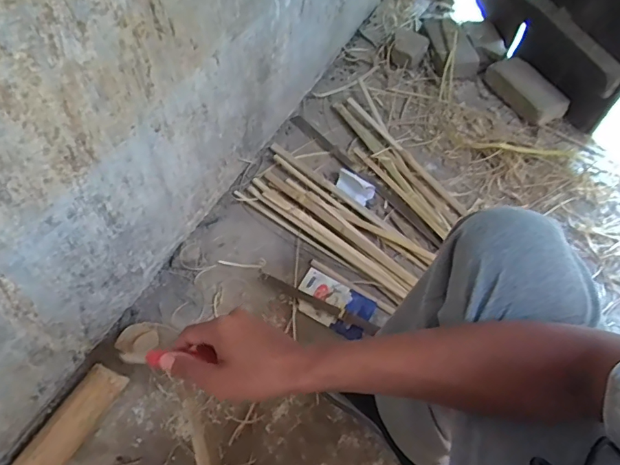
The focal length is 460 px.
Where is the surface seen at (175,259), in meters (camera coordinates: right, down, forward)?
(-0.262, 0.051, 0.909)

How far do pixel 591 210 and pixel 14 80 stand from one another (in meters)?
1.079

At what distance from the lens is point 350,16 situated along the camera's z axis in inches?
49.90

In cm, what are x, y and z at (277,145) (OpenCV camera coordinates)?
(-7.5, -20.5, 107.8)

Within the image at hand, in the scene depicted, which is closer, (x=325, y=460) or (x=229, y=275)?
(x=325, y=460)

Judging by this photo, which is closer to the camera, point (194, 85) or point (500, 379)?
point (500, 379)

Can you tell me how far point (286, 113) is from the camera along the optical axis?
1.128m

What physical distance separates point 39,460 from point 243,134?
2.177ft

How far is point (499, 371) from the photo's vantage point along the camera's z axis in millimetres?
374

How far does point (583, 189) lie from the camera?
1.034 m

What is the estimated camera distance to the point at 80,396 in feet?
2.420

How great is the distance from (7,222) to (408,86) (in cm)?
101.1

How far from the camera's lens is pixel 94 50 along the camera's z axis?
0.546 m

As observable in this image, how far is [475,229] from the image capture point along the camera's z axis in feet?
1.448

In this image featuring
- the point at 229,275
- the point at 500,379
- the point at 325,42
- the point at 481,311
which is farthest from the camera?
the point at 325,42

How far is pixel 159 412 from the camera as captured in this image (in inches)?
30.94

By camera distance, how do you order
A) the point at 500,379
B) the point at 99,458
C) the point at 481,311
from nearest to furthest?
the point at 500,379 < the point at 481,311 < the point at 99,458

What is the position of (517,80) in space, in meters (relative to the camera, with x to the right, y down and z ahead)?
(0.535, -0.393, 1.177)

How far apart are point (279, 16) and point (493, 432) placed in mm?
814

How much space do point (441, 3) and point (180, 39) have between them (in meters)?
1.056

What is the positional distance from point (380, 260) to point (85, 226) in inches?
20.73

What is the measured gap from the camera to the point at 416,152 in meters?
1.086
